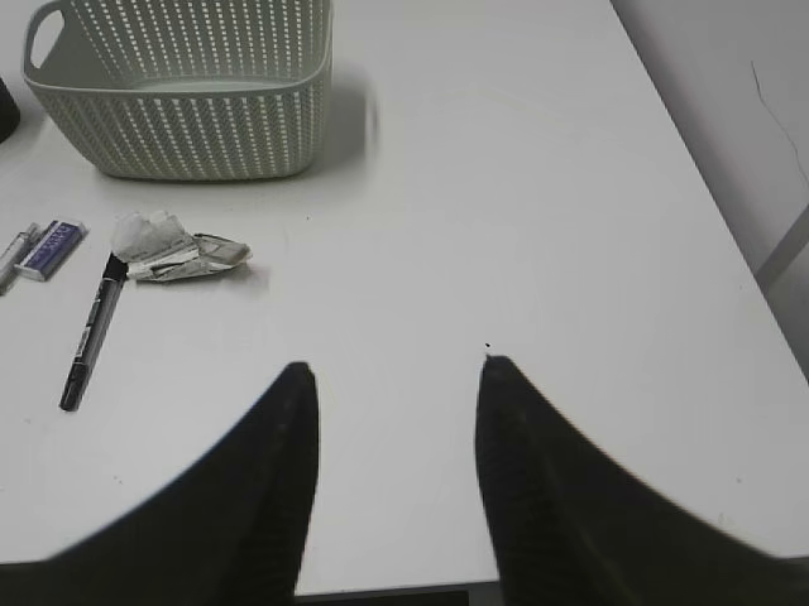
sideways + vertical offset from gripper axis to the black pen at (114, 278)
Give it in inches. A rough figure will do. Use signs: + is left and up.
[7, -4]

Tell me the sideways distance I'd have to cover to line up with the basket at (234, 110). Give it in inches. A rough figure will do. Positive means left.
4

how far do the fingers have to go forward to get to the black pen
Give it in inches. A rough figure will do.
11

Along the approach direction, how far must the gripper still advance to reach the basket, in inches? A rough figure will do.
12

